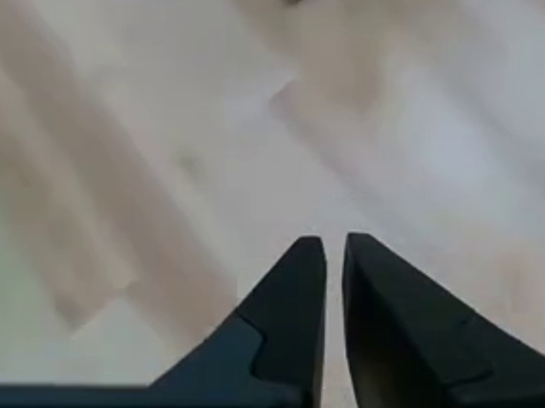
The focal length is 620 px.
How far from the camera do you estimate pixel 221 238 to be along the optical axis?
0.311 metres

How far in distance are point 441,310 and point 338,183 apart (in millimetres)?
228

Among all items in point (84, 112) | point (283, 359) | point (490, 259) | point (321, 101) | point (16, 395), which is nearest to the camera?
point (16, 395)

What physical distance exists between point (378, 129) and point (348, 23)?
61 millimetres

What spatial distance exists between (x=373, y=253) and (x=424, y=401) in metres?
0.032

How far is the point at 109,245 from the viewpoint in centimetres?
32.3

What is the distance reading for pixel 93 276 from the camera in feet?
1.055

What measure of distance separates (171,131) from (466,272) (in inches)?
6.46

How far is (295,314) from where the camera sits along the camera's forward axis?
0.074m

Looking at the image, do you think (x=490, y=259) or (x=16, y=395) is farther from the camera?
(x=490, y=259)

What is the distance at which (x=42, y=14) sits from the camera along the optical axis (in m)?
0.362

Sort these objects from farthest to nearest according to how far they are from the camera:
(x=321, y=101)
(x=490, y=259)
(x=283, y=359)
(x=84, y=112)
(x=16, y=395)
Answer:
1. (x=84, y=112)
2. (x=321, y=101)
3. (x=490, y=259)
4. (x=283, y=359)
5. (x=16, y=395)

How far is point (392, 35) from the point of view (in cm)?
31.1

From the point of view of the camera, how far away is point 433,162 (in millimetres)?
295

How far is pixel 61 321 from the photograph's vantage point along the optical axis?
32.1cm

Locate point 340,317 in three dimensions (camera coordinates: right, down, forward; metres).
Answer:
(0.011, 0.018, 0.098)

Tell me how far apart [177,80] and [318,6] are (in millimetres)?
86

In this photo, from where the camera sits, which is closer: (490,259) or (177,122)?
(490,259)

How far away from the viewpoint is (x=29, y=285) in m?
0.329

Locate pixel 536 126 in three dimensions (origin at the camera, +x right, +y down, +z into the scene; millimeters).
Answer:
(124, -37, 287)

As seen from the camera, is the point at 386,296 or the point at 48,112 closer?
the point at 386,296

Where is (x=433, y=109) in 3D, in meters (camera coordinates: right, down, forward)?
(0.079, -0.047, 0.299)

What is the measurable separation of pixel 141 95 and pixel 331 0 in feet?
0.378
